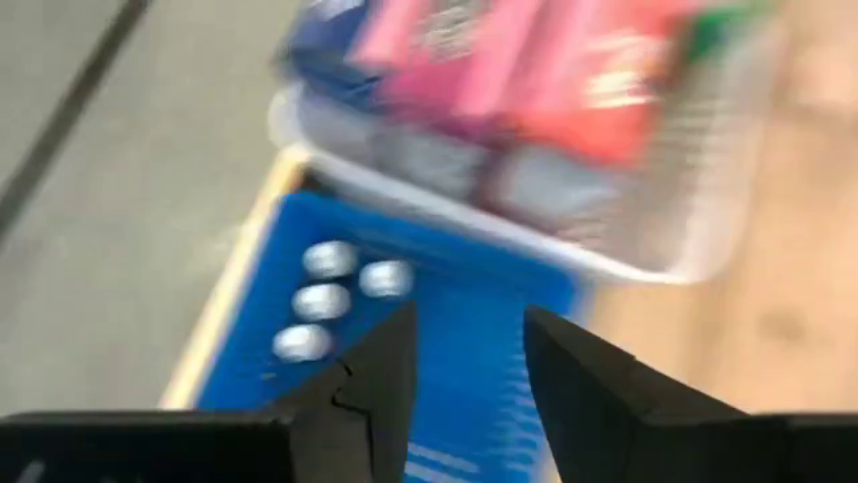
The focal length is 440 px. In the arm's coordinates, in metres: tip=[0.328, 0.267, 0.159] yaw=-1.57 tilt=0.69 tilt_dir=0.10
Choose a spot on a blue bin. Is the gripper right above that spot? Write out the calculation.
Blue bin: pixel (468, 350)
Where the gripper would land: (472, 363)
Error right in the image: about -0.002 m
Error up in the image: about 0.007 m
Image right, in the arm's axes = (cos(yaw), sin(yaw)) = (cos(-1.57), sin(-1.57)) = (0.001, -1.000)
Image up, in the arm's axes = (-sin(yaw), cos(yaw)) = (1.000, 0.001)
Move = error right * image right + error up * image up = -0.002 * (0.001, -1.000) + 0.007 * (1.000, 0.001) = (0.007, 0.002) m
Target = tip + move = (0.328, 0.267) + (0.007, 0.002) = (0.335, 0.269) m
Distance to move = sqrt(0.007^2 + 0.002^2) = 0.007 m
Lined up (within 0.02 m)? 0.007 < 0.02, so yes
